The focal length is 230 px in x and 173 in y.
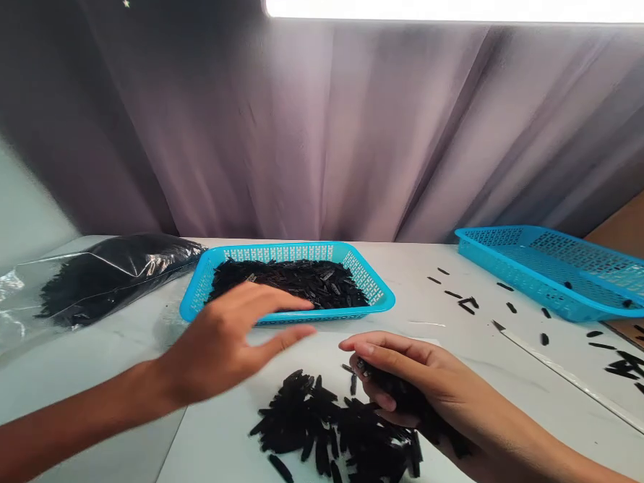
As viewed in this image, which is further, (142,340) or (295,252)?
(295,252)

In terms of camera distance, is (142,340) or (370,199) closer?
(142,340)

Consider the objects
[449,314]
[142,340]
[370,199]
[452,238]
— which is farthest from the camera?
[452,238]

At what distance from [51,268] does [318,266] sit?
46.0cm

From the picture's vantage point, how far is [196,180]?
46.7 cm

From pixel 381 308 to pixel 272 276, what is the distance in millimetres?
172

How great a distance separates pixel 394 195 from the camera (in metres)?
0.489

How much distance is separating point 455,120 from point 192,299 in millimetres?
552

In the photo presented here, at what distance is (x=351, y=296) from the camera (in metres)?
0.352

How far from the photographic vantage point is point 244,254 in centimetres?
41.6

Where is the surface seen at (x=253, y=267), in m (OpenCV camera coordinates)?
(-0.125, 0.065, 0.396)

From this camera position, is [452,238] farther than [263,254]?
Yes

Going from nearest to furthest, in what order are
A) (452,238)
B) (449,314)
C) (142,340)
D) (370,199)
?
(142,340) → (449,314) → (370,199) → (452,238)

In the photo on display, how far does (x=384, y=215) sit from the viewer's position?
1.741 ft

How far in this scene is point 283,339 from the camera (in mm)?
175

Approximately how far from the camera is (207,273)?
0.352 meters

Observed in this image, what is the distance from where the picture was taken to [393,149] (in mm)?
421

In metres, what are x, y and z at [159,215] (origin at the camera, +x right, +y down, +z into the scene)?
(-0.406, -0.086, 0.506)

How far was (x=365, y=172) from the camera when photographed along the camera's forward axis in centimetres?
46.6

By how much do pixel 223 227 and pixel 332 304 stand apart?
1.294 feet

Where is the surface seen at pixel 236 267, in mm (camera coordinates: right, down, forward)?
(-156, 65, 391)

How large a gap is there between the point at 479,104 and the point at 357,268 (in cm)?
38.3

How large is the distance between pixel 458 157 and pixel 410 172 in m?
0.085
